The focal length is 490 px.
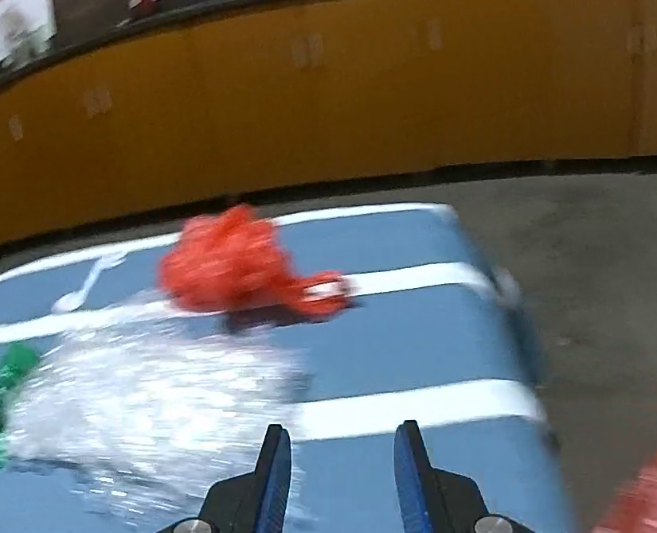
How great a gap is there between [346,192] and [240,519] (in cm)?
169.1

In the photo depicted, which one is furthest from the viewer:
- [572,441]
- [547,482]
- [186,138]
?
[186,138]

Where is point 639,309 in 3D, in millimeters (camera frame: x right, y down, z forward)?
(731, 86, 985)

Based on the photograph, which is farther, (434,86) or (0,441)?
(434,86)

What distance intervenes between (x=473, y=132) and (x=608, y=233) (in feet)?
1.834

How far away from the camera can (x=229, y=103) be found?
153.8 cm

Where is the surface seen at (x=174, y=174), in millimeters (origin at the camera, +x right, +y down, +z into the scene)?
(-543, -333, 1665)

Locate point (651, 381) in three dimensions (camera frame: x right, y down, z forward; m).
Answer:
(0.640, 0.213, 0.799)

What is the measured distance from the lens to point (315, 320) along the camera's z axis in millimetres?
331

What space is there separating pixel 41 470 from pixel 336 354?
0.202 metres

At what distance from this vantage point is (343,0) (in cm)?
135.9

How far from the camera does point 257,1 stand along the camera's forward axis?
1365 millimetres

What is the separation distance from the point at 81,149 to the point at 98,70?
1.008 ft

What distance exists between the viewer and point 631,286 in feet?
3.473

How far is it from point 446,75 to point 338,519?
4.961ft

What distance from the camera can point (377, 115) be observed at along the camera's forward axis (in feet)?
5.089

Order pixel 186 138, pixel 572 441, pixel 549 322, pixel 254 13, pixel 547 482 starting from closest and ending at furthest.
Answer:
1. pixel 547 482
2. pixel 572 441
3. pixel 549 322
4. pixel 254 13
5. pixel 186 138

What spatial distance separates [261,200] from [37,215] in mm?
939

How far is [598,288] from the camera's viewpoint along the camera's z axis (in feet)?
3.533

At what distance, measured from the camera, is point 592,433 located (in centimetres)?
73.6

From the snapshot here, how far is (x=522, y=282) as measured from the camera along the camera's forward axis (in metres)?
1.145

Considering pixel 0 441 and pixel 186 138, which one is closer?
pixel 0 441
